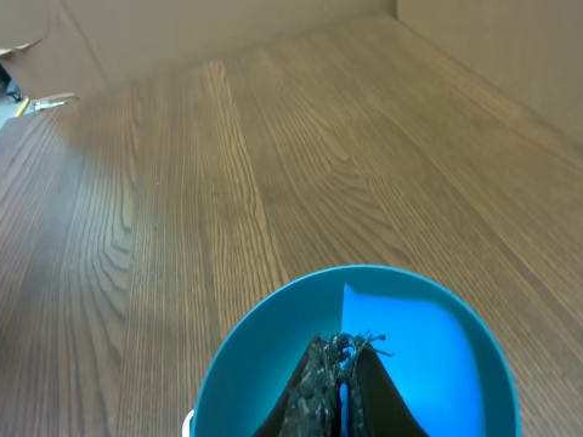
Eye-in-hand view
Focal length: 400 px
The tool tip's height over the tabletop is 21.9 cm.
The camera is 31.0 cm above the tabletop.
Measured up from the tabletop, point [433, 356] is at 6.1 cm.
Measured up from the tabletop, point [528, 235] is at 0.0 cm.
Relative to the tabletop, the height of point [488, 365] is 9.0 cm.
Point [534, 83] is 3.9 cm above the tabletop.
